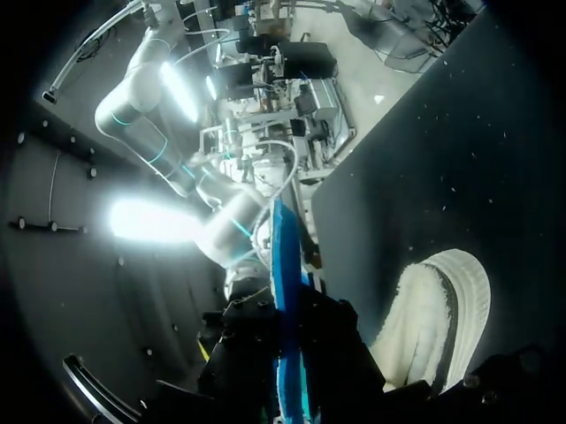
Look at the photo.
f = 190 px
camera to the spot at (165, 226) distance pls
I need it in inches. about 105.8 in
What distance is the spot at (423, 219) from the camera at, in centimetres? about 14.3 cm
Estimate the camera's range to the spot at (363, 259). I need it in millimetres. about 296 mm
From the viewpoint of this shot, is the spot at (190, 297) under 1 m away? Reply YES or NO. NO
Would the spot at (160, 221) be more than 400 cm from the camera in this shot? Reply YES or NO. NO
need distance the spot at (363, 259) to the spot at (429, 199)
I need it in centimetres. about 18.6 cm
